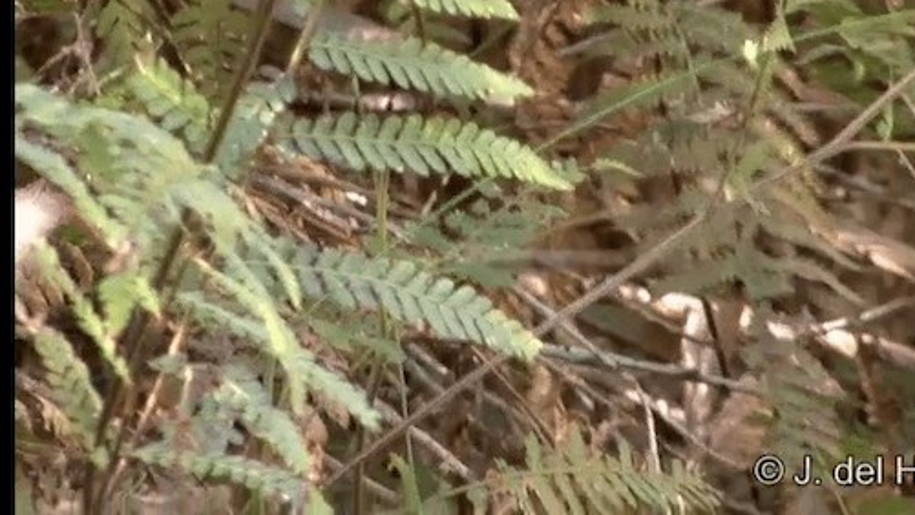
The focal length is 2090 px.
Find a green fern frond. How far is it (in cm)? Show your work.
Pixel: (419, 148)
Edges: (287, 134), (568, 185)
Size in pixels = √((568 − 287)² + (185 − 134)²) = 286 px
Real size ≈ 10.9 cm
Distance from the camera = focal length × real size / size in pixels = 2090 × 10.9 / 286 = 79.7 cm
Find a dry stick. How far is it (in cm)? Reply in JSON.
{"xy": [786, 172], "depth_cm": 89.4}
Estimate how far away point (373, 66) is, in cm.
79.8
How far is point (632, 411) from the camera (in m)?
1.066
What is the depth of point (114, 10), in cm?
88.3
